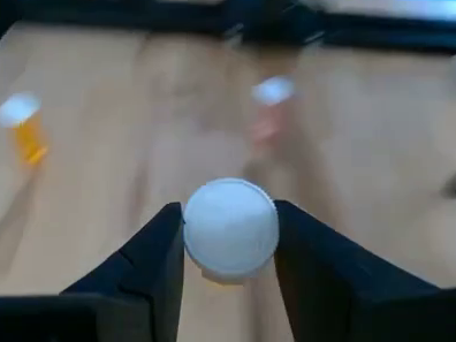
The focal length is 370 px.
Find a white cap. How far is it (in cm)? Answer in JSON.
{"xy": [229, 214], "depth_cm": 9.8}
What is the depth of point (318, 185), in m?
0.358
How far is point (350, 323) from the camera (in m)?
0.061
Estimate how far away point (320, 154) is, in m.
0.384
